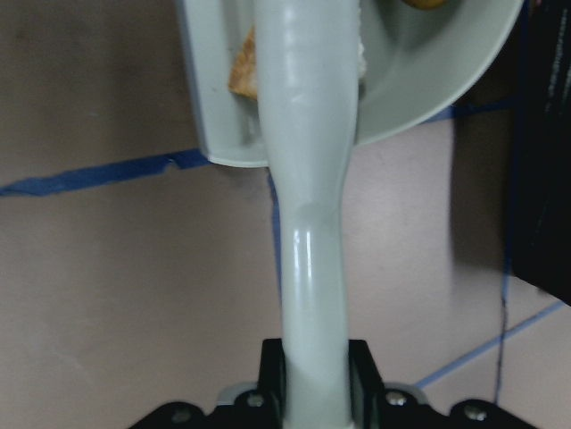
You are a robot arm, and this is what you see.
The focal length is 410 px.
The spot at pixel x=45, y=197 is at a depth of 21.2 centimeters.
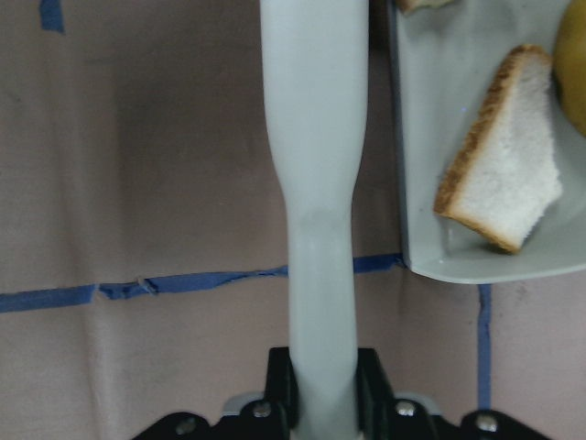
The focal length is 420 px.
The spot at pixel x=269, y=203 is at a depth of 24.2 centimeters.
